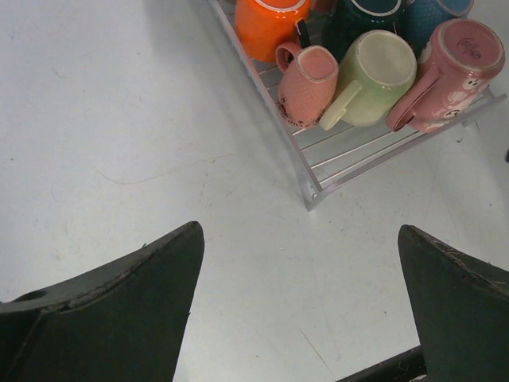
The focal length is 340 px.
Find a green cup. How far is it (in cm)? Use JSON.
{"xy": [378, 65], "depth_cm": 37.8}
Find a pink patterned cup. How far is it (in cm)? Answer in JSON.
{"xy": [306, 91], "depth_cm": 36.9}
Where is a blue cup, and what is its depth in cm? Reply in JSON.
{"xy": [418, 20], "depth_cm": 42.6}
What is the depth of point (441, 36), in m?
0.374
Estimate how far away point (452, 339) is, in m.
0.094
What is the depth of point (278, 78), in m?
0.485
